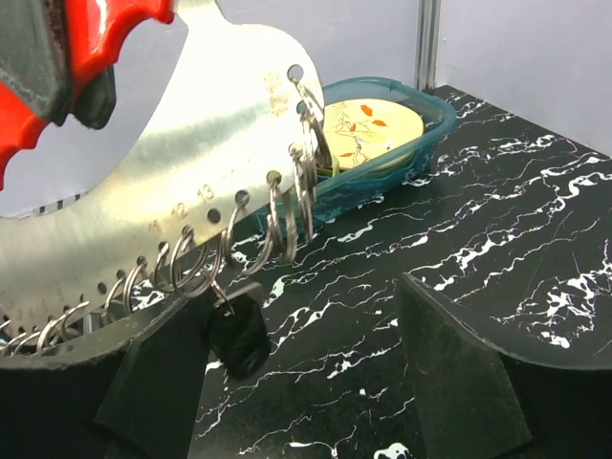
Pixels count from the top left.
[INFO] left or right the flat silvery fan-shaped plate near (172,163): Left
